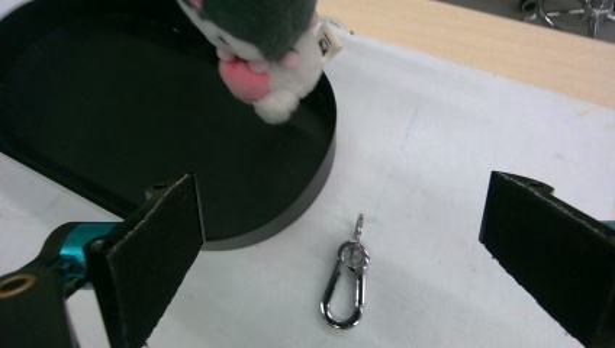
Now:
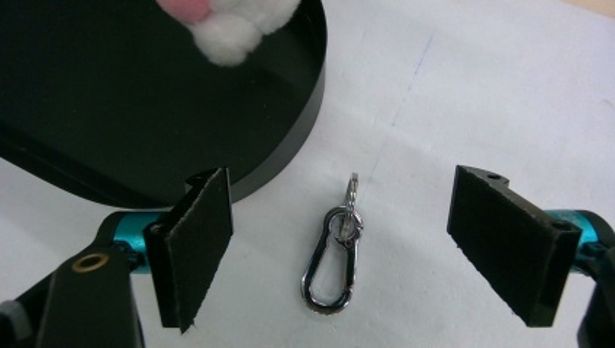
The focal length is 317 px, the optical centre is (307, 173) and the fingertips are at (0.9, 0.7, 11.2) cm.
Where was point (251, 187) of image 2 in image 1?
[280, 226]
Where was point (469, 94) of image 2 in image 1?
[449, 152]
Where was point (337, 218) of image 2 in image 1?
[348, 250]
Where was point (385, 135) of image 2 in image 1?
[384, 184]
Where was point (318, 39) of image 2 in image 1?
[330, 113]
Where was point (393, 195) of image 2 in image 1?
[393, 231]
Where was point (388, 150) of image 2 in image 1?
[387, 195]
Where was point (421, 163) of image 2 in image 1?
[414, 205]
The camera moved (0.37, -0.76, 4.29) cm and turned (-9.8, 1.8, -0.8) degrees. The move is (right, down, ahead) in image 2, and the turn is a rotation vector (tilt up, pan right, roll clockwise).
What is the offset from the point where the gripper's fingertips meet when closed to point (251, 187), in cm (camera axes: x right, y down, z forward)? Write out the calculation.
Match in image 1: (280, 226)
Lens distortion: small
Corrected for the turn = (280, 226) rotated by (9.8, -1.8, 0.8) degrees = (270, 171)
Disparity in x = 270 - 251 = 19 px
Pixels from centre = 270 - 307 = -37 px
Depth = (focal length * move right - pixels from centre * move ahead) / disparity = (317 * 0.37 - (-37) * 4.29) / 19 = (117.29 - (-158.73)) / 19 = 276.02 / 19 = 14.5 cm
Right of the camera = (x - centre x) * depth / focal length = (251 - 307) * 14.5 / 317 = -2.6 cm
Down from the camera = (y - centre y) * depth / focal length = (187 - 173) * 14.5 / 317 = 0.6 cm
From the fingertips = (right, down, depth) - fingertips = (-2.6, 0.6, 14.5) - (0.9, 0.7, 11.2) = (-3.5, -0.1, 3.3) cm
Between the fingers? no
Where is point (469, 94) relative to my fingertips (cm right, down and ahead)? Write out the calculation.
Match in image 1: (449, 152)
Lens distortion: small
Corrected for the turn = (449, 152) rotated by (9.8, -1.8, 0.8) degrees = (441, 99)
Disparity in x = 441 - 469 = -28 px
Pixels from centre = 441 - 307 = 134 px
Depth = (focal length * move right - pixels from centre * move ahead) / disparity = (317 * 0.37 - 134 * 4.29) / (-28) = (117.29 - 574.86) / (-28) = -457.57 / (-28) = 16.3 cm
Right of the camera = (x - centre x) * depth / focal length = (469 - 307) * 16.3 / 317 = 8.3 cm
Down from the camera = (y - centre y) * depth / focal length = (94 - 173) * 16.3 / 317 = -4.1 cm
From the fingertips = (right, down, depth) - fingertips = (8.3, -4.1, 16.3) - (0.9, 0.7, 11.2) = (7.4, -4.8, 5.1) cm
Between the fingers? no
